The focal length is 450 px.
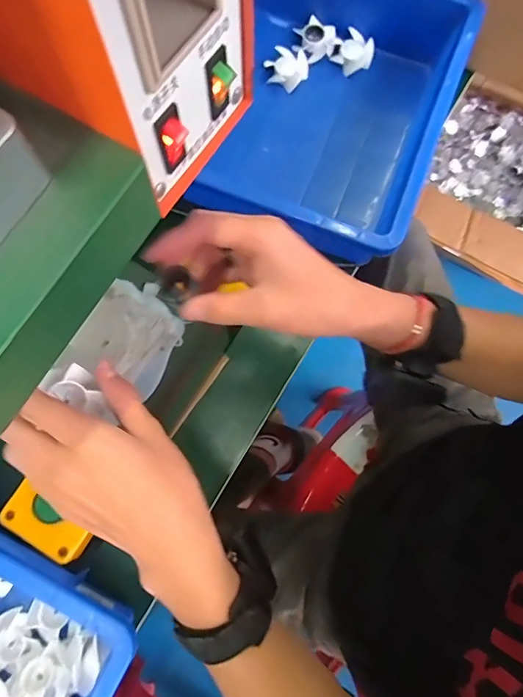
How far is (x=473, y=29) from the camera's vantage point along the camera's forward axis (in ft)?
1.474

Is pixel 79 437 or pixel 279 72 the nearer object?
pixel 79 437

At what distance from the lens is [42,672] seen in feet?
1.141

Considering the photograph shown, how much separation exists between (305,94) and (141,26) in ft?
1.358

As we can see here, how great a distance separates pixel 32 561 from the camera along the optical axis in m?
0.343

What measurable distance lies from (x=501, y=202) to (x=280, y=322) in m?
1.169

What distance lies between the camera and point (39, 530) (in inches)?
13.88

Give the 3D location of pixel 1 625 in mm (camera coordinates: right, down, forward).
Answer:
(-211, 225, 366)

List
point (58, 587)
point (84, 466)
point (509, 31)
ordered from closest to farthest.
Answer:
point (84, 466) → point (58, 587) → point (509, 31)

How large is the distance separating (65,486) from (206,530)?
3.45 inches

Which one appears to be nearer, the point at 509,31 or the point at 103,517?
the point at 103,517

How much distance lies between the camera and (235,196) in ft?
1.292

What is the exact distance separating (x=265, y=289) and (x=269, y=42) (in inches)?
15.03

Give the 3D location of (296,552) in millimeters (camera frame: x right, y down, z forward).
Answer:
(42, 245, 541)

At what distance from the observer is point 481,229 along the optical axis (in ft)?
3.193

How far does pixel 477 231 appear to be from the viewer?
3.176 feet

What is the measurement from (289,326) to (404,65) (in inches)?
15.98

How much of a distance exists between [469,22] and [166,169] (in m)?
0.424

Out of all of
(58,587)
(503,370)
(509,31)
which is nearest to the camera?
(58,587)

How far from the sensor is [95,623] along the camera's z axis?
0.315m

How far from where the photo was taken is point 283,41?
0.511m

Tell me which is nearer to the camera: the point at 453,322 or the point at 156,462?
the point at 156,462

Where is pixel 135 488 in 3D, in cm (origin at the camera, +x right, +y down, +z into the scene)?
(-7.3, 8.1, 26.1)
